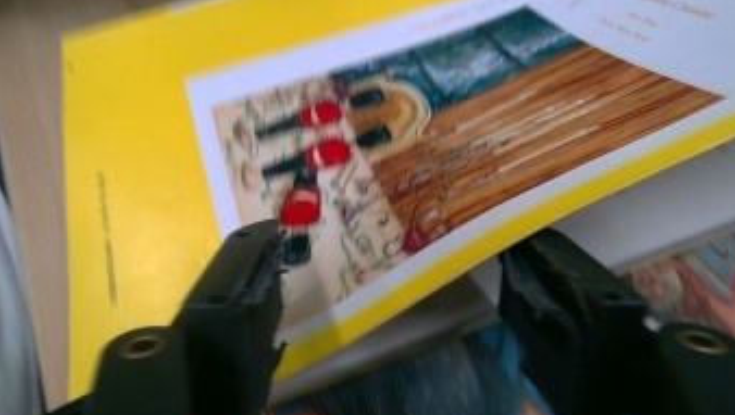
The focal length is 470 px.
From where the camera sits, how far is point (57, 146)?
223mm

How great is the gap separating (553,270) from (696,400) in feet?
0.096

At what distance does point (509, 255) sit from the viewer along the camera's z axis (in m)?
0.093

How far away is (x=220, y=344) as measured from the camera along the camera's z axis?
2.76 inches

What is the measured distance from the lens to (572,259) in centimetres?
8.1

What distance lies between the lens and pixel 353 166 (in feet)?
0.442

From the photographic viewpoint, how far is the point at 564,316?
0.075 meters

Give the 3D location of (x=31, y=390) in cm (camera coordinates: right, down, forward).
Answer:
(-15.5, 8.4, 20.8)

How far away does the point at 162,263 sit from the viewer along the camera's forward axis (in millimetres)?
120

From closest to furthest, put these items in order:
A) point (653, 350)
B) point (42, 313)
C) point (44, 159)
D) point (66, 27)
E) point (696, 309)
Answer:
1. point (653, 350)
2. point (696, 309)
3. point (42, 313)
4. point (44, 159)
5. point (66, 27)

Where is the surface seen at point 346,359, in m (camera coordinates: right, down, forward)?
(-0.006, 0.040, 0.121)

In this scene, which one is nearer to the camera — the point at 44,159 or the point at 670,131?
the point at 670,131

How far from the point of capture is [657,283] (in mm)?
128

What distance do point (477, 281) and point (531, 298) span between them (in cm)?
4.9

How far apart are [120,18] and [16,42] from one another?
59 millimetres

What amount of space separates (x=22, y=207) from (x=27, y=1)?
0.506 feet

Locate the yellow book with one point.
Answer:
(144, 179)

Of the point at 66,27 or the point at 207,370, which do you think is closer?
the point at 207,370
